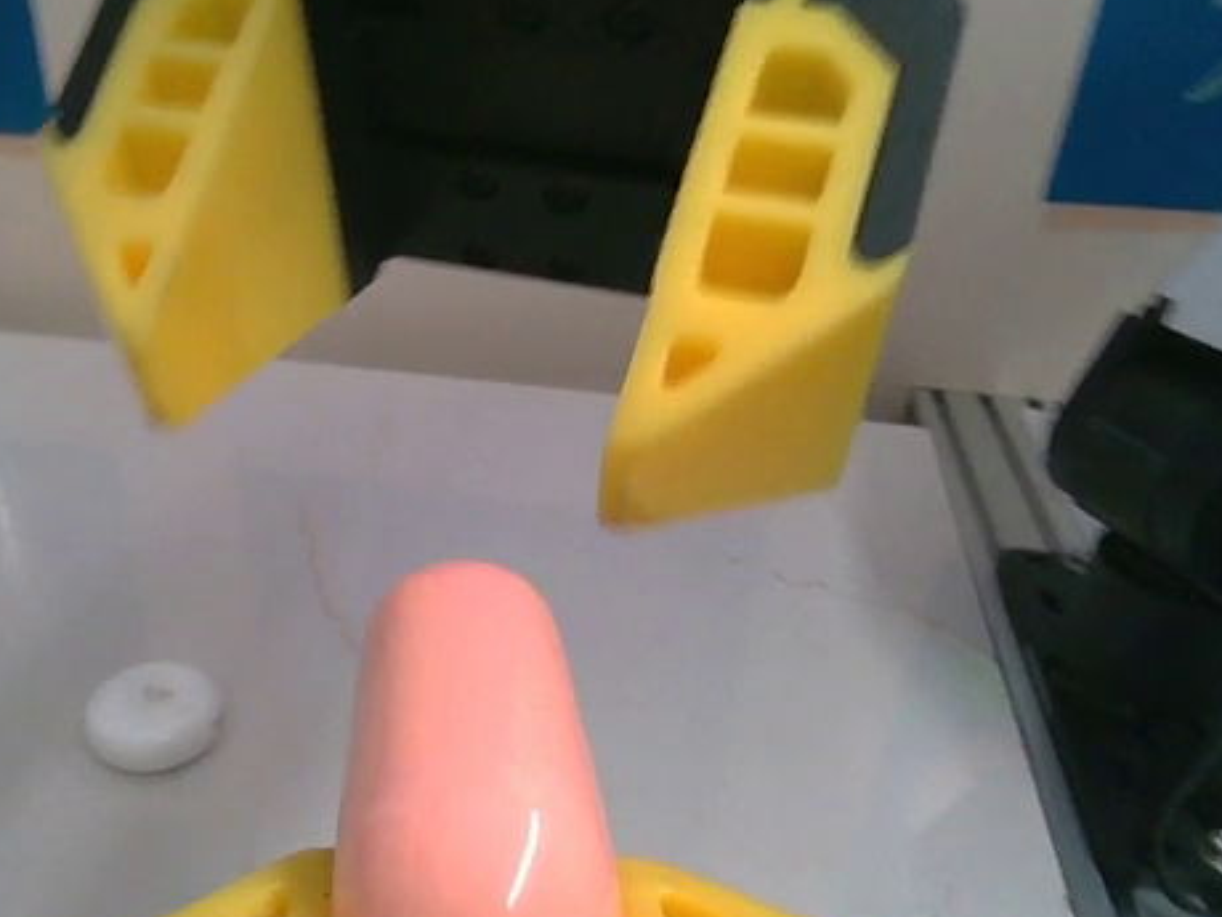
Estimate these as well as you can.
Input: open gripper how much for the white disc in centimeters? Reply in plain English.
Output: Close to 4.7 cm.
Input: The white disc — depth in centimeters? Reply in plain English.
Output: It's 37.8 cm away.
